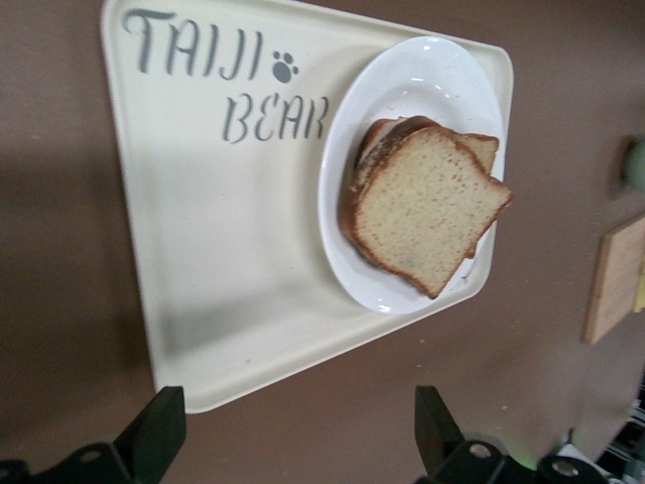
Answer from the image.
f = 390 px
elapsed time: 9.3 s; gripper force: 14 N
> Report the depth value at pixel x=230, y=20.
23.2 cm.
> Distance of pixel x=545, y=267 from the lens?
59.4 cm.
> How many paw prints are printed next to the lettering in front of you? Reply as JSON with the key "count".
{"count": 1}
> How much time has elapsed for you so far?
9.3 seconds
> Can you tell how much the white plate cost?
No, I can't tell the plate's price from a photo.
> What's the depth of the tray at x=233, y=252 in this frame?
26.9 cm.
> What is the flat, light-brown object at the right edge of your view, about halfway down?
It looks like a piece of wood, possibly a board, only partly in view.
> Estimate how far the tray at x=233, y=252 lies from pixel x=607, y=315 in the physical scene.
85.6 cm.
